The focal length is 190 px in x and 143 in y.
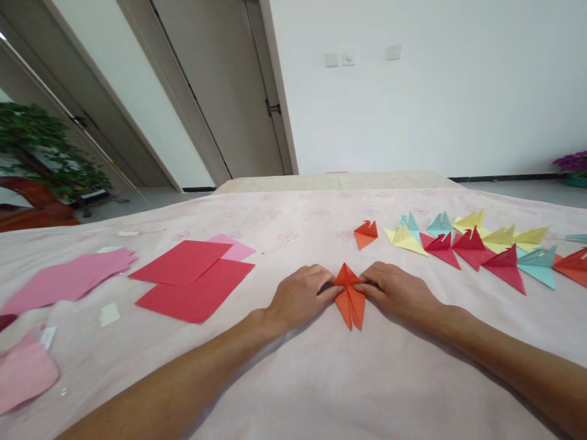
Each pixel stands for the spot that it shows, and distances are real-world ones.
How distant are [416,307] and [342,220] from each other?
0.328 meters

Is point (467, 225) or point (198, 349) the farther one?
point (467, 225)

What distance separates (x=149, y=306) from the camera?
0.366 m

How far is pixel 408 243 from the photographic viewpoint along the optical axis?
1.307 feet

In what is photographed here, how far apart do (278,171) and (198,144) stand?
872 millimetres

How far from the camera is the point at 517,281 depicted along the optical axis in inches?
11.10

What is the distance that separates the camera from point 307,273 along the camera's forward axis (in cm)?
31.4

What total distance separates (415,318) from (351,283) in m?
0.104

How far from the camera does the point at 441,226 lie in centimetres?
42.4

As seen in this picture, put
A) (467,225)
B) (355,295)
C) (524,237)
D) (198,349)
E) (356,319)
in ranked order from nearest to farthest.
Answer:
(198,349), (356,319), (355,295), (524,237), (467,225)

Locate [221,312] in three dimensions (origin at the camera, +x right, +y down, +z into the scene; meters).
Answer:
(-0.114, 0.199, 0.331)

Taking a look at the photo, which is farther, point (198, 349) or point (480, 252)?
point (480, 252)

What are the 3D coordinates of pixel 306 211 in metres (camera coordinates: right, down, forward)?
(0.045, -0.034, 0.594)

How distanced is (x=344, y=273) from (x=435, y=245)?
0.224 metres

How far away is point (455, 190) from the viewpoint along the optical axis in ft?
1.983

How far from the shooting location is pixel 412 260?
0.355m

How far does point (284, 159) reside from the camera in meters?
2.235

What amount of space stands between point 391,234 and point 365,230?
70 millimetres

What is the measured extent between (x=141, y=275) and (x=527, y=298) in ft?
2.305

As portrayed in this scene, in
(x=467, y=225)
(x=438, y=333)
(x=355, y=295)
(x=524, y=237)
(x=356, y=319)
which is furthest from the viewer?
(x=467, y=225)

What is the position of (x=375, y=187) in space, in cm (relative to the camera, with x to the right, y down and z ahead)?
(31.8, -16.4, 69.9)

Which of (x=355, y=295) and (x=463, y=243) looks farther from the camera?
(x=463, y=243)

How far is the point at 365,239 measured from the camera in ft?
1.424
